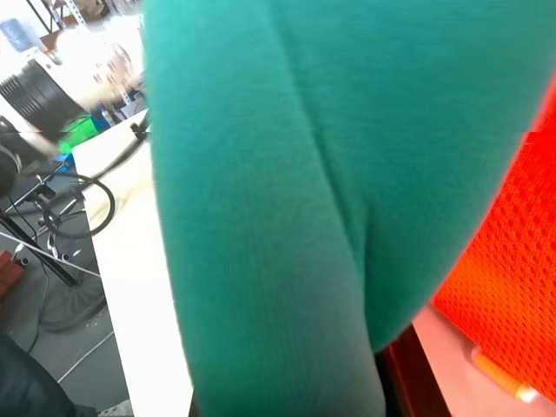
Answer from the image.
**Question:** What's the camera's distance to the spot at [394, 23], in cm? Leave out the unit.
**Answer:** 5.1

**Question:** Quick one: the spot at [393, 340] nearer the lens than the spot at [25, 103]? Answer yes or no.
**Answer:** yes

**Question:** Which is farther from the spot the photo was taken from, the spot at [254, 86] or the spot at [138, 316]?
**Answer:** spot at [138, 316]

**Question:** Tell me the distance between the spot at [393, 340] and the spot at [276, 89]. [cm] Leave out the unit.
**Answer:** 4.9

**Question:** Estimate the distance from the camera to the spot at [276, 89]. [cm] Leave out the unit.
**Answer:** 5.1

